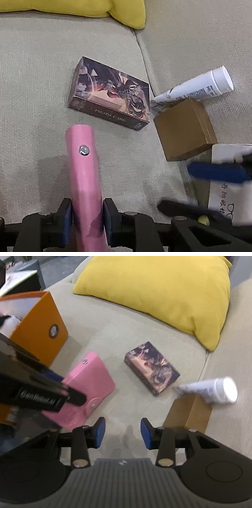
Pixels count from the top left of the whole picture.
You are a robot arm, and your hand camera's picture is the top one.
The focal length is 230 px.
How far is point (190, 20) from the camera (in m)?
0.27
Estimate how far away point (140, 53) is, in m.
0.33
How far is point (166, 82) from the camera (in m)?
0.31
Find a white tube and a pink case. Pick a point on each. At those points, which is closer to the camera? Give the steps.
White tube: at (195, 88), depth ~ 23.5 cm
Pink case: at (86, 187), depth ~ 13.7 cm
Compare the depths: 13.7 < 23.5
Answer: pink case
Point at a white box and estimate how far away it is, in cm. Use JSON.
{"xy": [235, 190], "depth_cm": 21.9}
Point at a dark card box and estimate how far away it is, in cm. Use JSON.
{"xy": [110, 93], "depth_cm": 23.0}
